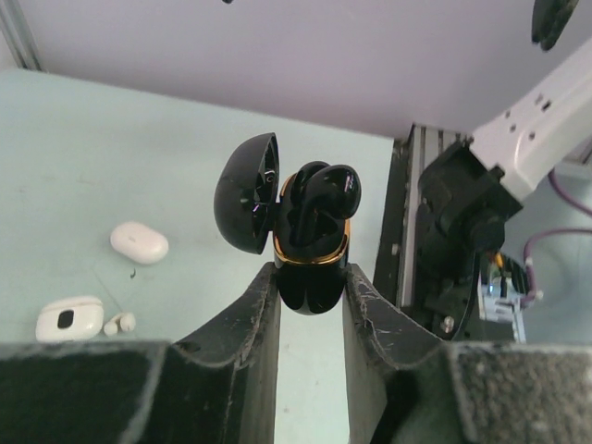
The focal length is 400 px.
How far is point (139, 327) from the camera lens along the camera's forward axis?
1.274 feet

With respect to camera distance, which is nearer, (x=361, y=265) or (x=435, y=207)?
(x=435, y=207)

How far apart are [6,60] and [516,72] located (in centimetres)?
87.7

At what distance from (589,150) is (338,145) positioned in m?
0.415

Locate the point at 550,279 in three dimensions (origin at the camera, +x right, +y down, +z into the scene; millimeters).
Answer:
(302, 68, 449)

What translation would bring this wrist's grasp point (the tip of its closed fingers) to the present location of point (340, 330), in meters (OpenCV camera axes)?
(0.038, 0.091, 0.246)

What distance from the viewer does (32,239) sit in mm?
462

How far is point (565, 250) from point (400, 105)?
0.341 metres

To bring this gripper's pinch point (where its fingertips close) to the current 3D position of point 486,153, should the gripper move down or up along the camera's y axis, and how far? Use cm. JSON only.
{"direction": "up", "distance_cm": 7.9}

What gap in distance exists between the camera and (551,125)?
0.989ft

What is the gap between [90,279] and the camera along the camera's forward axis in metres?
0.425

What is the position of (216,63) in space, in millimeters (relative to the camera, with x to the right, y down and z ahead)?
(-136, -275, 697)

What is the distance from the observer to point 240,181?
0.112 metres

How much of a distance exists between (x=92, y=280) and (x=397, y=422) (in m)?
0.431

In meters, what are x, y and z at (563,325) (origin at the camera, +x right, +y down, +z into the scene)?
(0.287, 0.111, 0.405)

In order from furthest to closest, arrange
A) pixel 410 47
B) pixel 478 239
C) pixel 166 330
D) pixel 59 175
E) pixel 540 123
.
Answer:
pixel 410 47 → pixel 59 175 → pixel 166 330 → pixel 478 239 → pixel 540 123

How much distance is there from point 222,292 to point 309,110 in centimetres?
41.4

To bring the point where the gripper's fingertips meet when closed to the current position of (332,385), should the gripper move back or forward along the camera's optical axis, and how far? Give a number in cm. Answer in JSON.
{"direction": "forward", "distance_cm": 20.6}

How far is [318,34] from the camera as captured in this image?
62.2 cm

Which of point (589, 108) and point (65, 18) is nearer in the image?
point (589, 108)

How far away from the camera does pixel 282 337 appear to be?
38.7 cm

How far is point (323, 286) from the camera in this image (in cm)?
11.7

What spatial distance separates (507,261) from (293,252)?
434 millimetres

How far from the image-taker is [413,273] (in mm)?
444

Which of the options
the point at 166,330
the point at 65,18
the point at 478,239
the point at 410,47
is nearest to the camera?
the point at 478,239

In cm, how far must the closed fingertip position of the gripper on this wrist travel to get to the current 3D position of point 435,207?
25.4

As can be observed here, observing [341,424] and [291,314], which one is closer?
[341,424]
